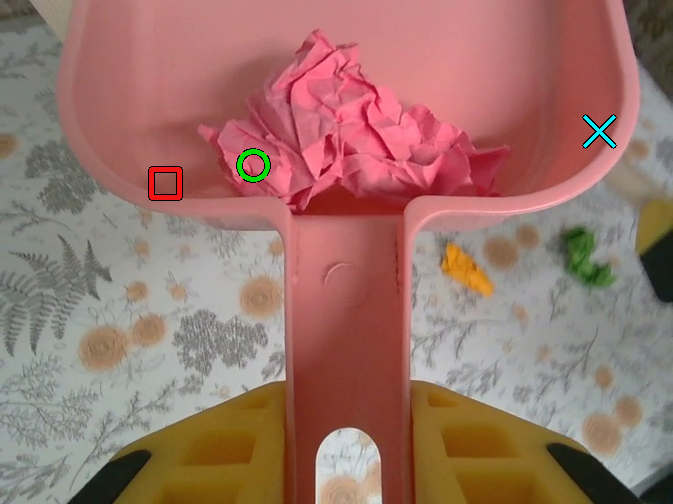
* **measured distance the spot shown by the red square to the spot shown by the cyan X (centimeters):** 11
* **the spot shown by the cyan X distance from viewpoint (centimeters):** 10
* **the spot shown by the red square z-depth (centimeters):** 12
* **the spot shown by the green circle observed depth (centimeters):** 12
